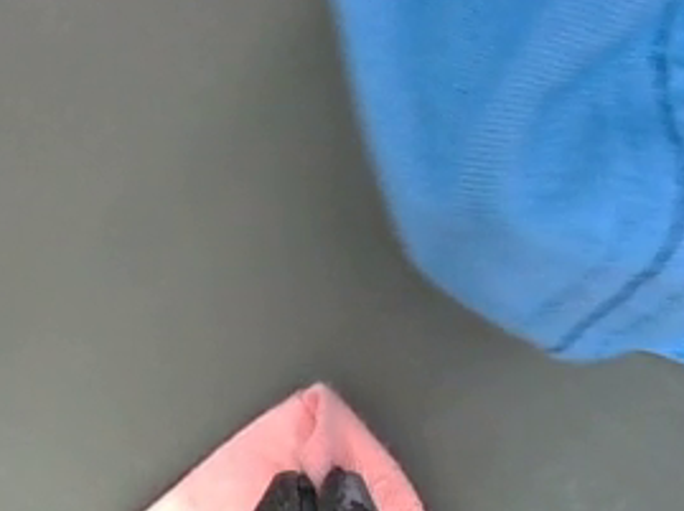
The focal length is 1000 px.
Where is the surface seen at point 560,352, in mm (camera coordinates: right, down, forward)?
(29, 13, 132)

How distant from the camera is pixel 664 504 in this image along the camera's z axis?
0.505ft

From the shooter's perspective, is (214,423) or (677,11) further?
(214,423)

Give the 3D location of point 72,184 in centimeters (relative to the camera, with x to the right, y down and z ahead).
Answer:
(-4.1, -1.1, 15.1)

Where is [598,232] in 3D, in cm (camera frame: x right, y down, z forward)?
(2.9, -0.2, 11.4)

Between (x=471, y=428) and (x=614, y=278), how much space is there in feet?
0.146

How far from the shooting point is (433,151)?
0.381 ft

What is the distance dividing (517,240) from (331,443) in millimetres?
52

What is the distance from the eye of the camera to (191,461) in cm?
15.4

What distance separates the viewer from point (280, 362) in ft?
0.501

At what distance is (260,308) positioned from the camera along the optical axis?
0.499 feet

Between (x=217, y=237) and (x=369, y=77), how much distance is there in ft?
0.138

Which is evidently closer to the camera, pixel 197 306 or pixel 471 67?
pixel 471 67

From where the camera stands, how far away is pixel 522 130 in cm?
11.1

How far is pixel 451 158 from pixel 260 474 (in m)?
0.064

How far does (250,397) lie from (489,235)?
0.055 metres

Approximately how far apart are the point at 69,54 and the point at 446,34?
6.0cm

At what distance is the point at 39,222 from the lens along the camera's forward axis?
151 mm

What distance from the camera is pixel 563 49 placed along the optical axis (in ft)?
0.360

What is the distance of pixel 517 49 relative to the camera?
11.1 cm

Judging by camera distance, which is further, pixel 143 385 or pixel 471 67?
pixel 143 385
